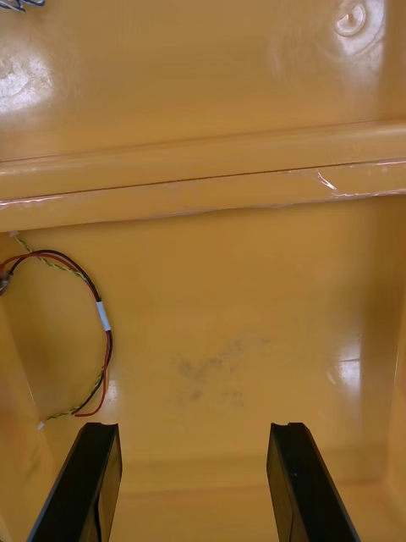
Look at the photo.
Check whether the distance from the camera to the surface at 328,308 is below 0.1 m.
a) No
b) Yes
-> a
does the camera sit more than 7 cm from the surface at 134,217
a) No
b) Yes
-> b
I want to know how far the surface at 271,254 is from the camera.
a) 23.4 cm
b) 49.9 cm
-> a
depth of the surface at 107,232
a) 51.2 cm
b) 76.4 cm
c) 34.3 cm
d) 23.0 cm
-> d
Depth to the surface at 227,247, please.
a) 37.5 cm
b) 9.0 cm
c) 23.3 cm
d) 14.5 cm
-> c
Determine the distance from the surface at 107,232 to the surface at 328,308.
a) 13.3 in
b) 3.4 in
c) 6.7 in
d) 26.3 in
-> c
